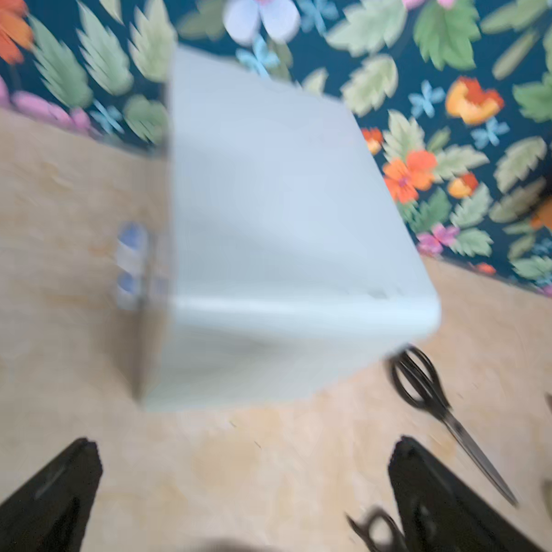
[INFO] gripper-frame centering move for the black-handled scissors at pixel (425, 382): Right by 0.192 m, then down by 0.159 m.
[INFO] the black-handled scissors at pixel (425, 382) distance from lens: 0.335 m.
